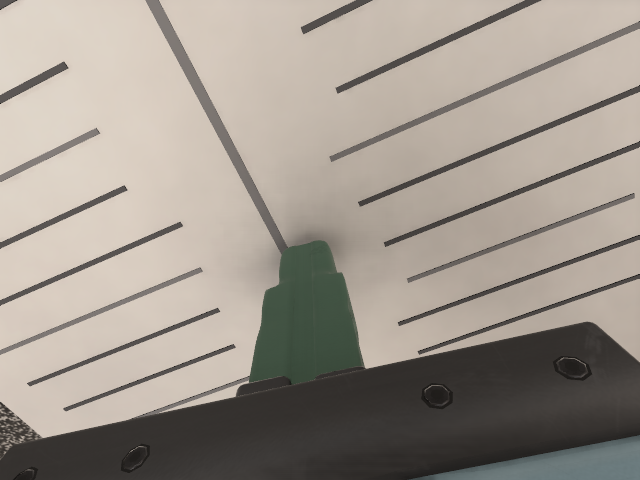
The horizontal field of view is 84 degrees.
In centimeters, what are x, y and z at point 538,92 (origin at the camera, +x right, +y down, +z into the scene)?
(8.5, -5.7, 13.8)

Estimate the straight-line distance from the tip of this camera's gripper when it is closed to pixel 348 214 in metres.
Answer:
0.027

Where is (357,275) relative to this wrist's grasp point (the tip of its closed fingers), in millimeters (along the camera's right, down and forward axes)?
(22, 7, 17)

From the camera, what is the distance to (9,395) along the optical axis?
19.1cm

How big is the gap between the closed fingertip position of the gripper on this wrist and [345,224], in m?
0.024

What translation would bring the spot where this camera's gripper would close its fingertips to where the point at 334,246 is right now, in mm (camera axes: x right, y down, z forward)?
(11, -7, 10)

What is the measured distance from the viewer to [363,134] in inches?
5.58

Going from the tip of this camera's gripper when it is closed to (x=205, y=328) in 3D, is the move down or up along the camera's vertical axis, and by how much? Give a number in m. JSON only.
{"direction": "down", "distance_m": 0.034}

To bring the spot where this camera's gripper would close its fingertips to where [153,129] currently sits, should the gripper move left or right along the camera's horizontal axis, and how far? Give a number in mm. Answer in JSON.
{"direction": "left", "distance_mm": 60}

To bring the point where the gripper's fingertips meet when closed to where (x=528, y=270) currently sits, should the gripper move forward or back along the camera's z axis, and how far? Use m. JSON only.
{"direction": "forward", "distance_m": 0.020}

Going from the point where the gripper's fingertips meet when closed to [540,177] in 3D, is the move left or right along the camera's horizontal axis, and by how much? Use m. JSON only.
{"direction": "right", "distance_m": 0.099}

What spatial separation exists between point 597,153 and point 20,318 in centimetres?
27.2

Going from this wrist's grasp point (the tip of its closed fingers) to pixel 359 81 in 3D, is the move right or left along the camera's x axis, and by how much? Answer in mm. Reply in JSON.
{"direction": "right", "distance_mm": 19}

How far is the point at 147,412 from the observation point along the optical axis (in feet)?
0.659

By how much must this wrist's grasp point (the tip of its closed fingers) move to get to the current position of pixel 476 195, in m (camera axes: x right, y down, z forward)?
(0.073, -0.029, 0.002)

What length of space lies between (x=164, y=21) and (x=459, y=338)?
19.2cm

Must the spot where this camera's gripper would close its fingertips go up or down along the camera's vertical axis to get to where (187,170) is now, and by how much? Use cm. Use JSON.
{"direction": "up", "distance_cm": 3.8}

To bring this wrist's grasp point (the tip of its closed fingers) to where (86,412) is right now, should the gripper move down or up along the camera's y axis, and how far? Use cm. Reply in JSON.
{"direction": "down", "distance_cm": 8.7}

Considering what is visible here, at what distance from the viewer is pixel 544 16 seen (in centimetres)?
12.7

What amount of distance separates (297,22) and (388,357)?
161 millimetres
